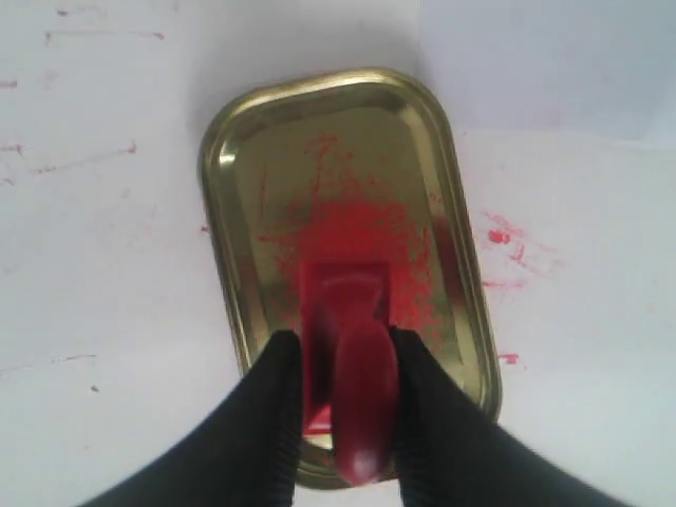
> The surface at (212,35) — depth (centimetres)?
Somewhere near 18.1 centimetres.
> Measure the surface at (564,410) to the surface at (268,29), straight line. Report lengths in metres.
I get 0.170 metres.
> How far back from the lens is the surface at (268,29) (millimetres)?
About 181 millimetres.
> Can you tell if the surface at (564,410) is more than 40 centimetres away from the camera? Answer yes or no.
No.
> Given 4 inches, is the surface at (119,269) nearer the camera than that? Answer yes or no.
No.
